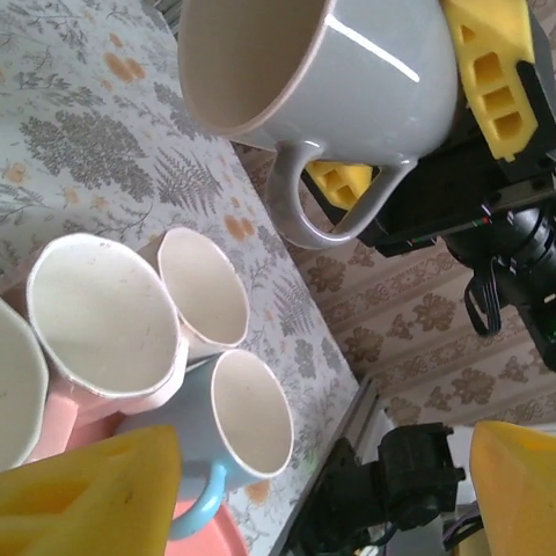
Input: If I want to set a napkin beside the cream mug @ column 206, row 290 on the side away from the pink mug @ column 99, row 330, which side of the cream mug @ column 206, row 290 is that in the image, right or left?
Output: right
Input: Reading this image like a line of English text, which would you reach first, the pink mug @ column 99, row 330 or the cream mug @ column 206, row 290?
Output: the pink mug
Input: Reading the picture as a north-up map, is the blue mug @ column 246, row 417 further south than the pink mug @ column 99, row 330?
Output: yes
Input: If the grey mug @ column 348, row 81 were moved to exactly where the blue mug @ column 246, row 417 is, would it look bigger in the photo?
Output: no
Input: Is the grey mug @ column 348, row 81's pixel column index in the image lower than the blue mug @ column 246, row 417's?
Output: no
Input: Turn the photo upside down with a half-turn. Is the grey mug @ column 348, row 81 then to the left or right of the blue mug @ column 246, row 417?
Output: left
